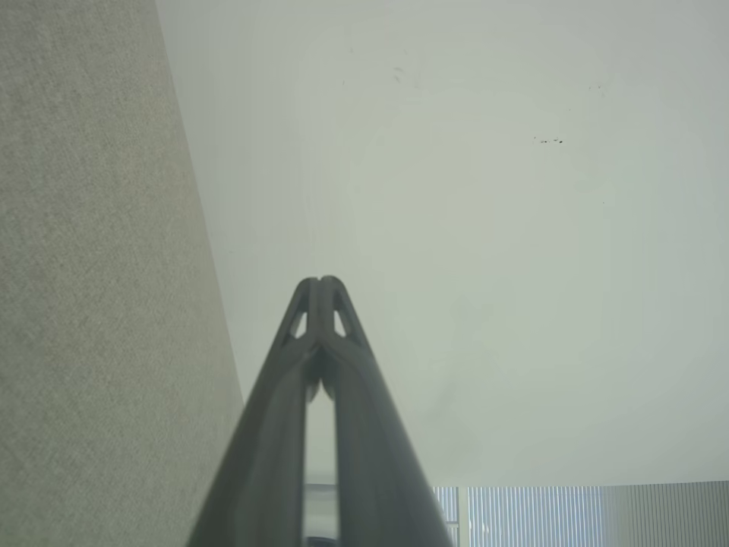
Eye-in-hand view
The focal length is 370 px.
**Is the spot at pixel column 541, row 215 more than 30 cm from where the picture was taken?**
yes

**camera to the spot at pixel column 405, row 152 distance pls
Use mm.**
Maybe 537 mm.

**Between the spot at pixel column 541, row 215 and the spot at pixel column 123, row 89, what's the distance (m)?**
The distance is about 0.57 m.

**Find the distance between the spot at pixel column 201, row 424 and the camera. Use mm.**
Around 363 mm.

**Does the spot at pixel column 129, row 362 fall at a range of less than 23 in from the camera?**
yes

